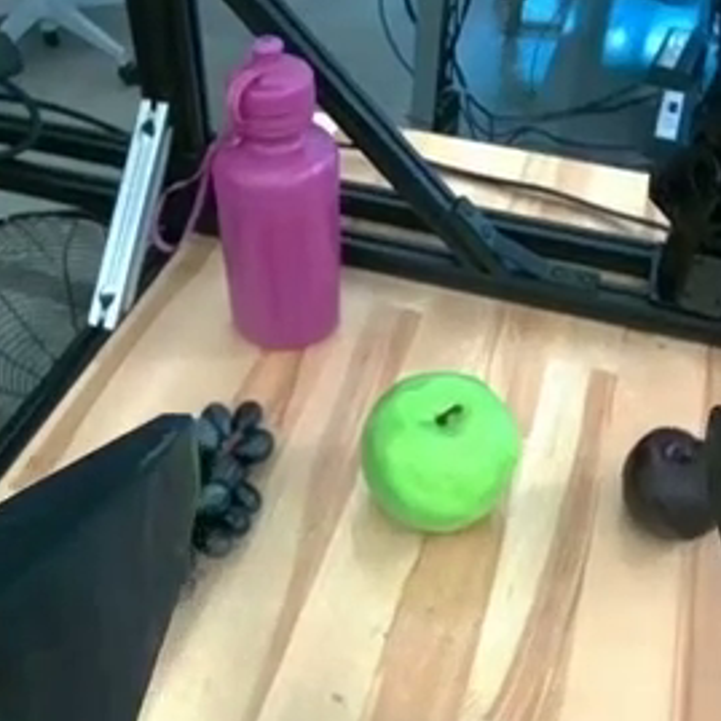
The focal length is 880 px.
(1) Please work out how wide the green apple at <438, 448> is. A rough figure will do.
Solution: 8 cm
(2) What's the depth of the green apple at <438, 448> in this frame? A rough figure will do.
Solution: 42 cm
